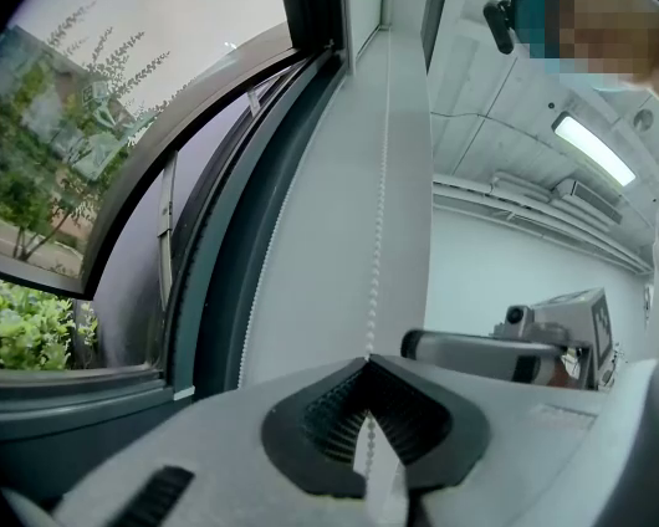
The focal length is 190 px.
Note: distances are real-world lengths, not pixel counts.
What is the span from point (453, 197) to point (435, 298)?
1052 mm

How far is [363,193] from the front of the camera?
28.1 centimetres

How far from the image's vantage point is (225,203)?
0.224 m

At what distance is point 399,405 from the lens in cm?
6.9

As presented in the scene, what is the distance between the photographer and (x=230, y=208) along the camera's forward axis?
23.3 centimetres

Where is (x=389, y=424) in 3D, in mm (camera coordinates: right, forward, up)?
(28, 75, -84)

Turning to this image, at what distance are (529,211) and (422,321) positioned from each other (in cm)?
246.3

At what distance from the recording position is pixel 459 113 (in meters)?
1.113

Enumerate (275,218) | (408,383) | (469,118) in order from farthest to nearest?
(469,118), (275,218), (408,383)

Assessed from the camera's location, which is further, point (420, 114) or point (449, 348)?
point (420, 114)

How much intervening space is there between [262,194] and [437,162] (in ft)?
7.032

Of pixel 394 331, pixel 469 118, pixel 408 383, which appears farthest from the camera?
pixel 469 118

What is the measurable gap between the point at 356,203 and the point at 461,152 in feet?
6.594

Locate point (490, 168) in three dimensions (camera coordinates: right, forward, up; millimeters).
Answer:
(1685, 1451, 1065)

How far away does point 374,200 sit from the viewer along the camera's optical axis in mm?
274

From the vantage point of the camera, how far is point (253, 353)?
0.788 ft

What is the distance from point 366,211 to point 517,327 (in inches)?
9.25

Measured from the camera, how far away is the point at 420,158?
284 mm

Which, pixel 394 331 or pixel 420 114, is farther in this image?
pixel 420 114

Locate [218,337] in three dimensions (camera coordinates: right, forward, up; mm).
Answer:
(-142, 215, -91)

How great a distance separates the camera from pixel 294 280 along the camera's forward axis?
0.261 m

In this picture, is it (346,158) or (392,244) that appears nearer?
(392,244)

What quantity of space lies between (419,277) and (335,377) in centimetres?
19.0
